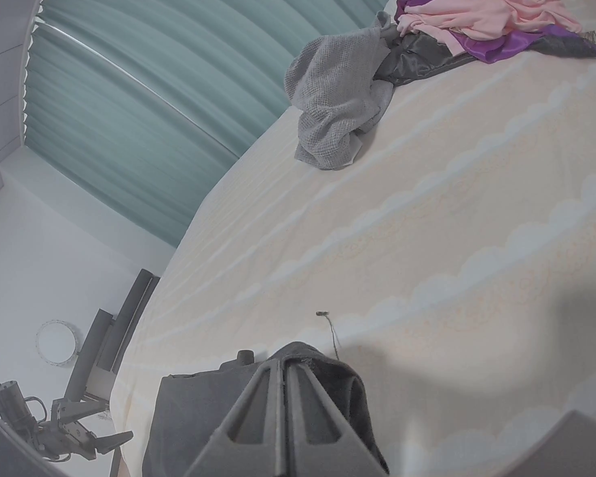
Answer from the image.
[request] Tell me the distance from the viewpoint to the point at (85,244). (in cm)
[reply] 169.6 cm
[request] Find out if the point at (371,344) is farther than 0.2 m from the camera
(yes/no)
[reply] no
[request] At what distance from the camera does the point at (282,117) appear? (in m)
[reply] 0.947 m
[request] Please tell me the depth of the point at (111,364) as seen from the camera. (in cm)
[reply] 137.3 cm
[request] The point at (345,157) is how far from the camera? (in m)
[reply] 0.229 m
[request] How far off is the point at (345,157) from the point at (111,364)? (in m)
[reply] 2.578 m
